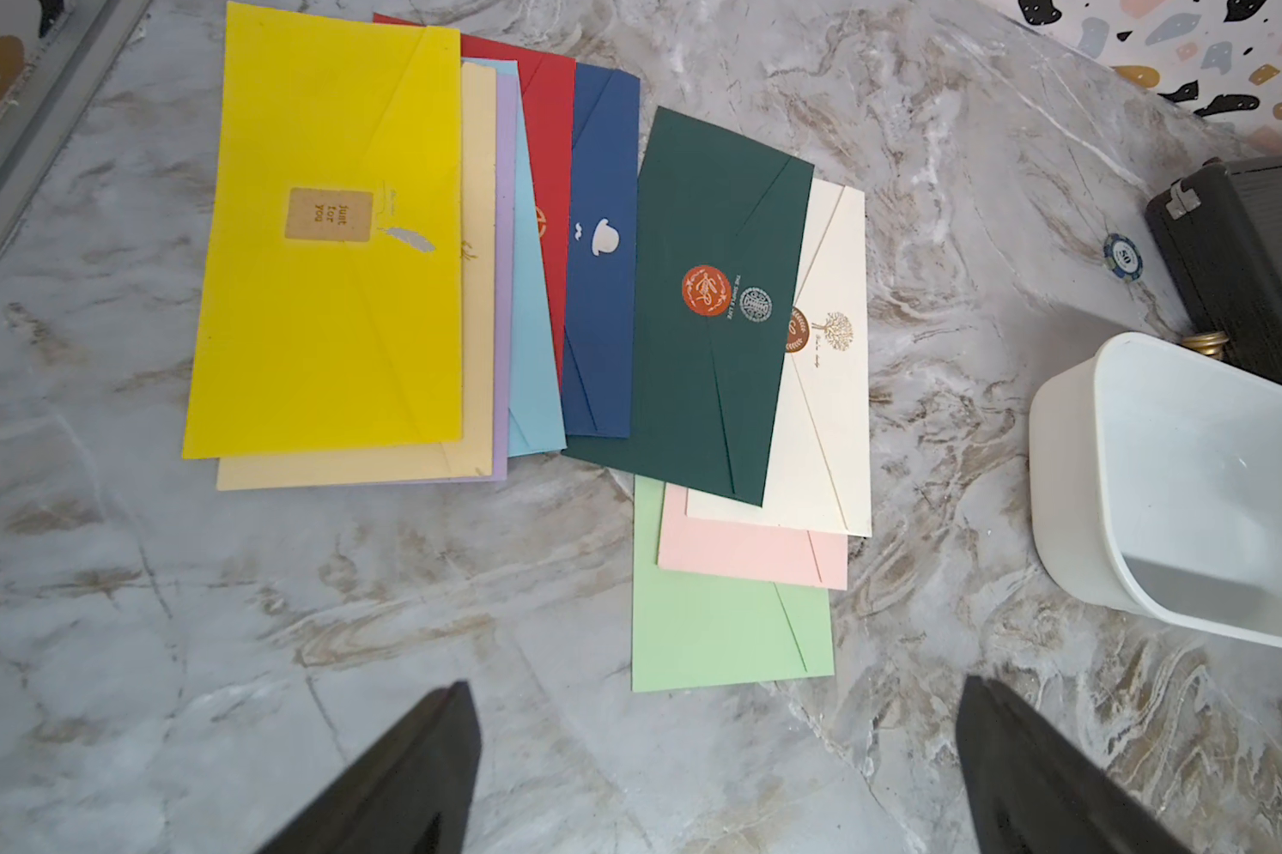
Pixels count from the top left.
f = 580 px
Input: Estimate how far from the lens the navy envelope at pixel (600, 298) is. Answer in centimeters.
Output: 32.1 cm
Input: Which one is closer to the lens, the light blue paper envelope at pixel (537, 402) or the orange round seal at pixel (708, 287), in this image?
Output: The light blue paper envelope
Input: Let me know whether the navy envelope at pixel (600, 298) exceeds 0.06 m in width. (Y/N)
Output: N
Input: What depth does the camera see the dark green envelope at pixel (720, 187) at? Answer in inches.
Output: 14.5 in
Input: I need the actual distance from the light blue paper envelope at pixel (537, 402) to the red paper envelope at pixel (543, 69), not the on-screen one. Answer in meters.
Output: 0.194 m
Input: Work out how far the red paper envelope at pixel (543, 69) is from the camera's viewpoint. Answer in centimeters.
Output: 34.7 cm
